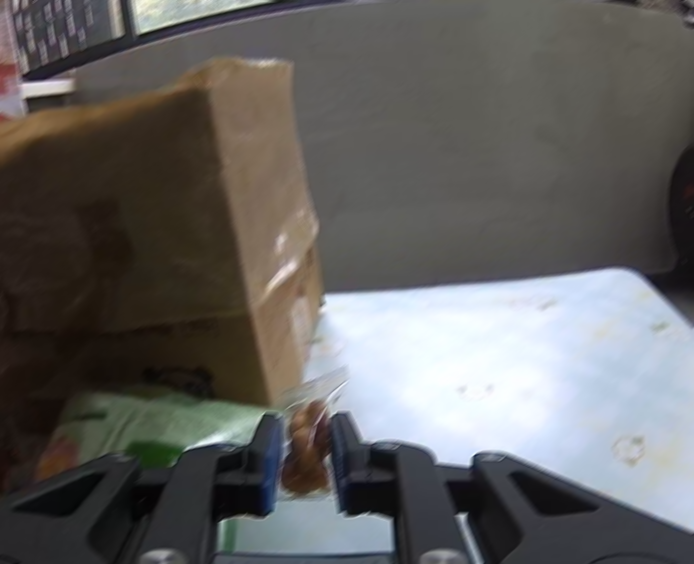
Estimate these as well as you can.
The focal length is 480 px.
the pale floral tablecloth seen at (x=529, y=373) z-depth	319mm
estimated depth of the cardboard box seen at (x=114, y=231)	223mm
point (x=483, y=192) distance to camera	1513mm
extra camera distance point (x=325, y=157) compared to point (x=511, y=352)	1125mm
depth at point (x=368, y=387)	330mm
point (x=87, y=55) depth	1402mm
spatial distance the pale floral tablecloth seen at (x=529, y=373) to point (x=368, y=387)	116mm
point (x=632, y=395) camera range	274mm
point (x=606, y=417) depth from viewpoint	261mm
